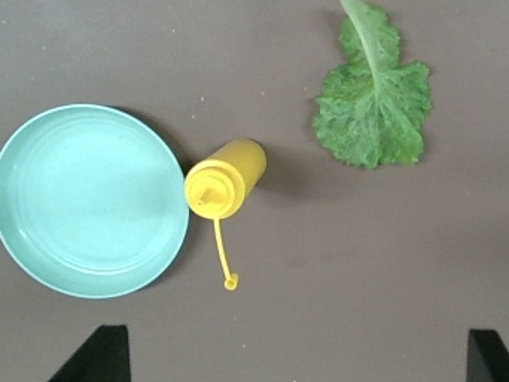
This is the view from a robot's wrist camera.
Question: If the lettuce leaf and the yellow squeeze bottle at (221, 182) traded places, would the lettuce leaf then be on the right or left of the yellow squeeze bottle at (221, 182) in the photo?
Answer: Left.

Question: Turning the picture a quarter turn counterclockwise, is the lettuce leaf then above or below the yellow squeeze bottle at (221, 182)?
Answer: Above.

